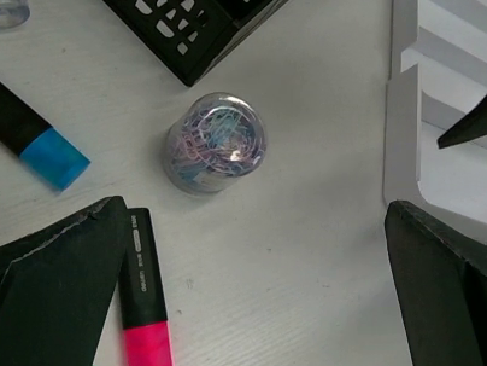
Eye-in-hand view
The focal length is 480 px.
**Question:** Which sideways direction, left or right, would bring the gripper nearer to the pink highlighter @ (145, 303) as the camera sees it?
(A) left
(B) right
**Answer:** A

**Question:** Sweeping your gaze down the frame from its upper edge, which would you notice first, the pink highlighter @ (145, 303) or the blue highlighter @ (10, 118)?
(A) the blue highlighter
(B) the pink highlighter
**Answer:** A

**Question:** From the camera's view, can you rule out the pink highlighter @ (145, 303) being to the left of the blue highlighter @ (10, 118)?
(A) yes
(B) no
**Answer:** A

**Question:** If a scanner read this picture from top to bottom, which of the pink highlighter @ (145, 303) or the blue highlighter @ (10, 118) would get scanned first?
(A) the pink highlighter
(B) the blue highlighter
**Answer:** B

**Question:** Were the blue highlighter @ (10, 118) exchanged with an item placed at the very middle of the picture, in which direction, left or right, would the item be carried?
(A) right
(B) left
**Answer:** B

